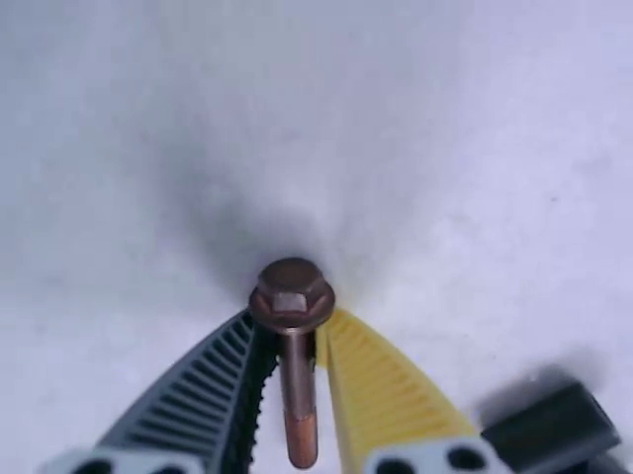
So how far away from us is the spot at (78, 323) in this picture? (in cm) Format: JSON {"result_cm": 12.5}
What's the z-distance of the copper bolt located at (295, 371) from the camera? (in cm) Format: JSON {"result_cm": 11.7}
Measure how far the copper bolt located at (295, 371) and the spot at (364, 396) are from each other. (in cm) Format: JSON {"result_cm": 2.7}
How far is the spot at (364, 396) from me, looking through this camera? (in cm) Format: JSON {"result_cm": 9.5}
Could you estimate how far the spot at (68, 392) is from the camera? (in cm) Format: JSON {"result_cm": 13.7}
